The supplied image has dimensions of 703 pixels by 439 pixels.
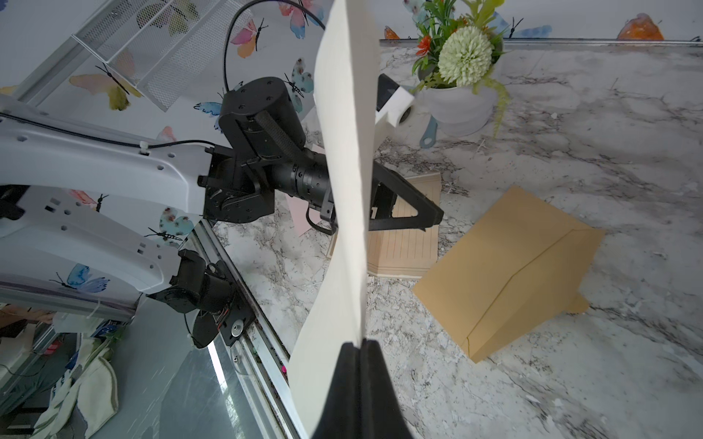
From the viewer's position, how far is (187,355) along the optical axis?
0.510 meters

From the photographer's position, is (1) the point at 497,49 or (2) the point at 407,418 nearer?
(2) the point at 407,418

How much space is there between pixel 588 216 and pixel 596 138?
0.406 ft

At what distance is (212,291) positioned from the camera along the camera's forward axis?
47.9 cm

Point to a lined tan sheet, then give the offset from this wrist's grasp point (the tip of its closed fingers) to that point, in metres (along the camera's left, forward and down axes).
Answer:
(403, 246), offset (-0.083, 0.317, -0.006)

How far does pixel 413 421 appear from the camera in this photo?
301mm

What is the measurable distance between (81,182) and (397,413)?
1.063 feet

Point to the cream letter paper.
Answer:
(347,190)

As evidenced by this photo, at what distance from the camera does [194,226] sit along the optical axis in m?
0.730

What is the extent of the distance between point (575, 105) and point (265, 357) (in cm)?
64.5

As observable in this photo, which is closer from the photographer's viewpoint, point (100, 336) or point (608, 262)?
point (608, 262)

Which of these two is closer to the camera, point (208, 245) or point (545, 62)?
point (545, 62)

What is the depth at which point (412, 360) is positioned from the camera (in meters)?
0.331

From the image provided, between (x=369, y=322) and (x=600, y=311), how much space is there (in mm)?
278

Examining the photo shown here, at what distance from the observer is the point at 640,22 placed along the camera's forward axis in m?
0.395

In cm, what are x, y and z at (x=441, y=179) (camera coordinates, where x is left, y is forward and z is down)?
(-15.7, 43.8, -6.5)

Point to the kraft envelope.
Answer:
[505,281]

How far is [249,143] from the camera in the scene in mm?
240

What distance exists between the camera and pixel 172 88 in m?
0.458

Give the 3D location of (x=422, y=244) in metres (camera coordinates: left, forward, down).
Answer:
(-0.112, 0.398, 0.039)
